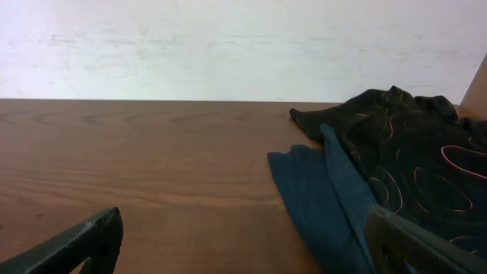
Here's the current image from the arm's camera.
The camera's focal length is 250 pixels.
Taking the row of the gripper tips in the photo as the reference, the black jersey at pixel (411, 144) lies above it.
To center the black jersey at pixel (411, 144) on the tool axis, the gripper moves 23 cm to the right and 8 cm down.
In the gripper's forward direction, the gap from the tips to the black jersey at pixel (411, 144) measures 23 cm.
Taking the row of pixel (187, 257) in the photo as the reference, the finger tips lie above it.
